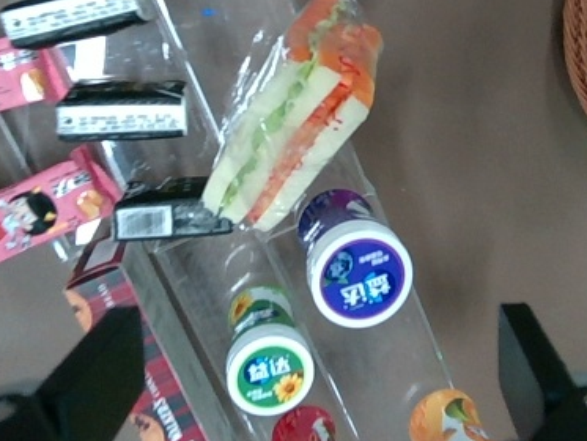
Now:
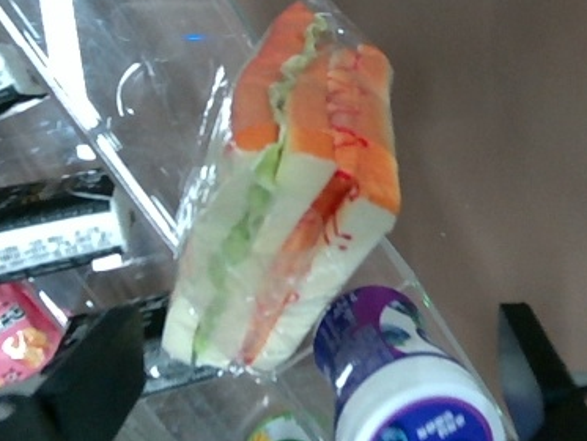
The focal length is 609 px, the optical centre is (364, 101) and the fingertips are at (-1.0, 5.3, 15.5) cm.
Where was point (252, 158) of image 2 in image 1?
[296, 66]
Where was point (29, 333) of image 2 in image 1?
[91, 193]
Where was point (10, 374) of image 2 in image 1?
[73, 220]
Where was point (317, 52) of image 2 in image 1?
[337, 22]
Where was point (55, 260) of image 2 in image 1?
[139, 131]
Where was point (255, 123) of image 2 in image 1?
[300, 48]
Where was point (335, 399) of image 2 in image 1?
[310, 242]
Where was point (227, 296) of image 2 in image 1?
[258, 158]
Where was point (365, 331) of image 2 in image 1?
[336, 209]
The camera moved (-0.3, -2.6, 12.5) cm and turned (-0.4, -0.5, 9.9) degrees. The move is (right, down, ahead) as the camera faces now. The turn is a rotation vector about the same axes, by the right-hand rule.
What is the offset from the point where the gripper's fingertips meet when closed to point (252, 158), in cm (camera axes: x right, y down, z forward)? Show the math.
In image 1: (296, 66)
Lens distortion: small
With the camera's turn undone = (296, 66) rotated by (0.4, 0.5, -9.9) degrees = (296, 74)
Disparity in y = 74 - 158 = -84 px
Pixels from centre = 74 - 101 = -27 px
Depth = (focal length * move down - pixels from centre * move ahead) / disparity = (609 * (-2.6) - (-27) * 12.5) / (-84) = (-1583.4 - (-337.5)) / (-84) = -1245.9 / (-84) = 14.8 cm
Right of the camera = (x - centre x) * depth / focal length = (252 - 364) * 14.8 / 609 = -2.7 cm
Down from the camera = (y - centre y) * depth / focal length = (158 - 101) * 14.8 / 609 = 1.4 cm
From the fingertips = (right, down, depth) - fingertips = (-2.7, 1.4, 14.8) - (-1.0, 5.3, 15.5) = (-1.7, -3.9, -0.7) cm
Would closing now pinch that exact spot? no
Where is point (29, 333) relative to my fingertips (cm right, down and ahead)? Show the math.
In image 1: (91, 193)
Lens distortion: small
With the camera's turn undone = (91, 193) rotated by (0.4, 0.5, -9.9) degrees = (117, 233)
Disparity in y = 233 - 333 = -100 px
Pixels from centre = 233 - 101 = 132 px
Depth = (focal length * move down - pixels from centre * move ahead) / disparity = (609 * (-2.6) - 132 * 12.5) / (-100) = (-1583.4 - 1650) / (-100) = -3233.4 / (-100) = 32.3 cm
Right of the camera ~ -18.0 cm
Down from the camera ~ 12.4 cm
From the fingertips = (right, down, depth) - fingertips = (-18.0, 12.4, 32.3) - (-1.0, 5.3, 15.5) = (-17.0, 7.1, 16.8) cm
Would closing now pinch that exact spot? no
